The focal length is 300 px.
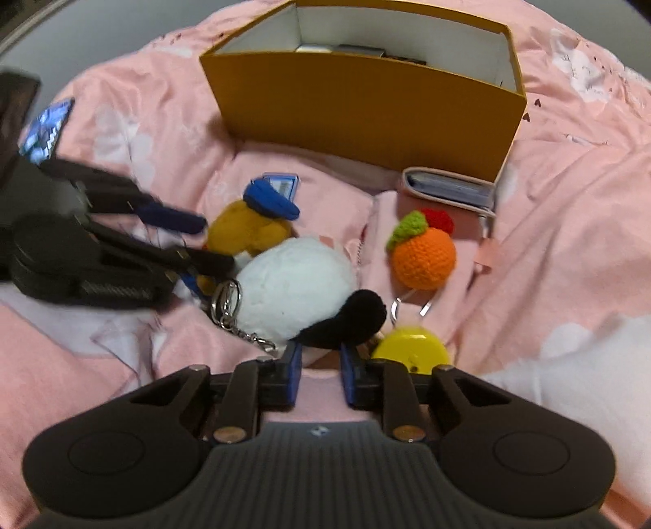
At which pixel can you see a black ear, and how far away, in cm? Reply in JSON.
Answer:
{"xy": [350, 318], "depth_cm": 16.6}

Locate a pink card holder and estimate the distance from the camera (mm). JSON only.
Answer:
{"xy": [448, 191], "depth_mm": 196}

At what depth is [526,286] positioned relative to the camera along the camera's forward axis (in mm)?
168

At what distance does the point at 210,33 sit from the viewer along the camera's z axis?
46.6cm

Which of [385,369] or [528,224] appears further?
[528,224]

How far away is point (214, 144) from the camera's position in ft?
1.022

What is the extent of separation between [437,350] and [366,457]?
0.468ft

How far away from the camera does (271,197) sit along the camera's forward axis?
0.715 feet

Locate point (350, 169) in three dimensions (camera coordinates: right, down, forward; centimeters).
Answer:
(3.0, -10.5, 29.2)

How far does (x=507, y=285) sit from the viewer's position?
18.2 cm

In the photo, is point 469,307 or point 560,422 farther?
point 469,307

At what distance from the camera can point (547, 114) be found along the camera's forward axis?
11.10 inches

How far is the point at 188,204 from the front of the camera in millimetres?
282

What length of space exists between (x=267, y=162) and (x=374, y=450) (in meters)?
0.298

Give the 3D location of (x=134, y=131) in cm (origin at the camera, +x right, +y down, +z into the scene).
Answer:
(-22.6, -17.5, 29.2)

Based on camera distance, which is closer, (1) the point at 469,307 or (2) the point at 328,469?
(2) the point at 328,469

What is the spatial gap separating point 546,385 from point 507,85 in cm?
27.7

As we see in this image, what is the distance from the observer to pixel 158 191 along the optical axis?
26.9 cm

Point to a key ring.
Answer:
(226, 301)

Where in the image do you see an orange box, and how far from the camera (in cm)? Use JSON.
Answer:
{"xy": [366, 118], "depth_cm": 23.9}

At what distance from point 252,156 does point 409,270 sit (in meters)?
0.217
